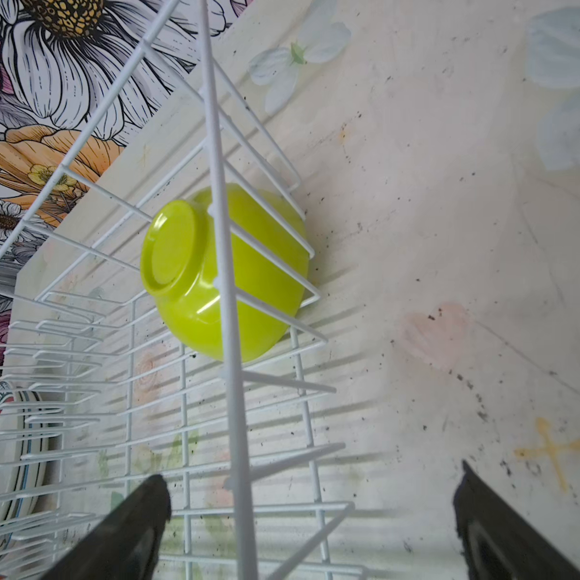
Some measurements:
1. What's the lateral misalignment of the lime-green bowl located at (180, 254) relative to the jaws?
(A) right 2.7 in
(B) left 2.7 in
B
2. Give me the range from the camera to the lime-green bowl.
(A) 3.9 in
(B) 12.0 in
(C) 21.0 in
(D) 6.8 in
D
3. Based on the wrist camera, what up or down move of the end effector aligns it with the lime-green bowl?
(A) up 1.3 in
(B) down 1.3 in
A
